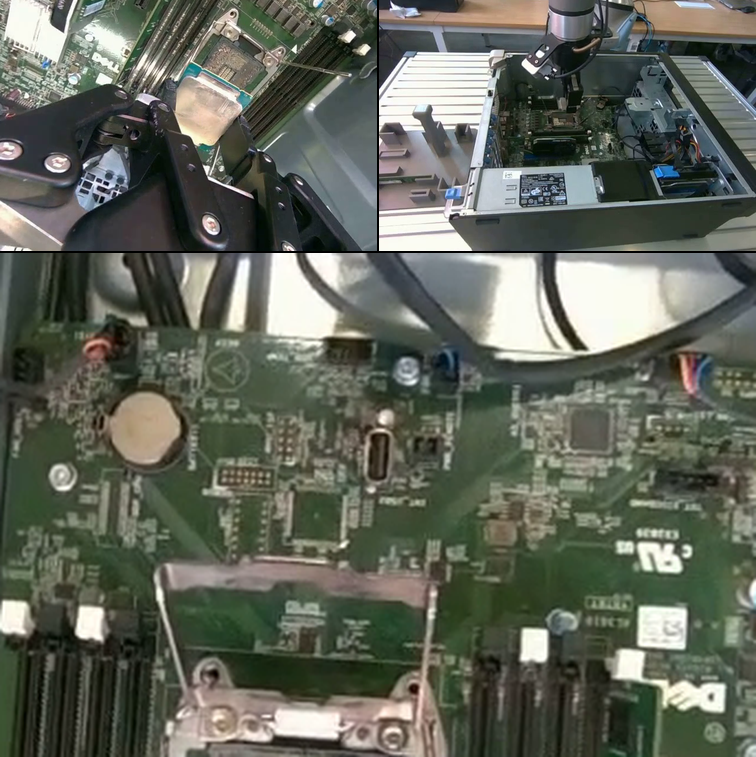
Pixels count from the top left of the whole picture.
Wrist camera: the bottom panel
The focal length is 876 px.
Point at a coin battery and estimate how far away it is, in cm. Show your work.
Location: (141, 427)
Endpoints: (117, 400), (175, 459)
Size in the image = √((175 - 117)² + (459 - 400)²) = 83 px
True size ≈ 2.3 cm
Distance from the camera = focal length · true size / size in the image = 876 · 2.3 / 83 = 24.3 cm
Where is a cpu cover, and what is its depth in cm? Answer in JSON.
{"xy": [306, 723], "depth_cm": 22.9}
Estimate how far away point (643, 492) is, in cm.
23.9
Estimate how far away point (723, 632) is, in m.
0.237
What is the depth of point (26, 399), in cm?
24.5
